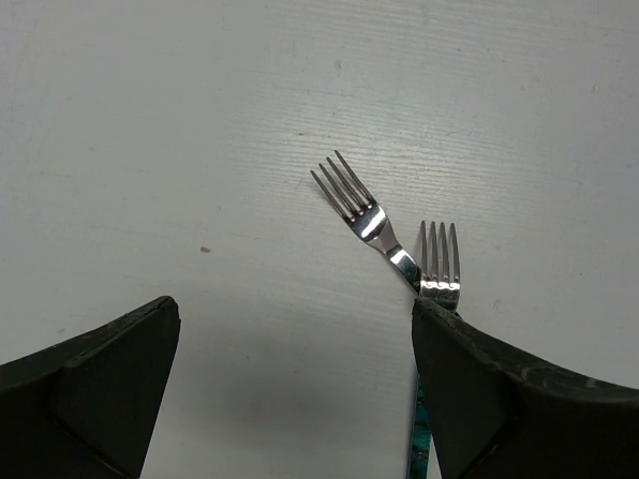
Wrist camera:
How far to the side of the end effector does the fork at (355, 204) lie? 36 millimeters right.
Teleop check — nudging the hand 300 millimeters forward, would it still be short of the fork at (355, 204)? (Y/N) N.
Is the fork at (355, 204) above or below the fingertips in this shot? Above.
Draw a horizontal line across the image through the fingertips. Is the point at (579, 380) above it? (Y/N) N.
